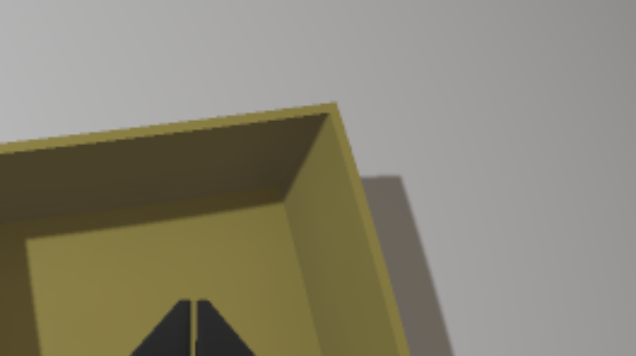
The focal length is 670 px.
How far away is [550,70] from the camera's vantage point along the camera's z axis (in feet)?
1.495

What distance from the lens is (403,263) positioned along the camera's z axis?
36.8 cm

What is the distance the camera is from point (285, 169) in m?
0.337

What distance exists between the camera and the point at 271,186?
14.06 inches

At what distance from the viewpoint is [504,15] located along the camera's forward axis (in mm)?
462

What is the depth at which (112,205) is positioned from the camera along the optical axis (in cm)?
32.0

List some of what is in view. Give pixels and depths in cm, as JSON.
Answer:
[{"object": "bin", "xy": [97, 263], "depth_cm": 31.4}]
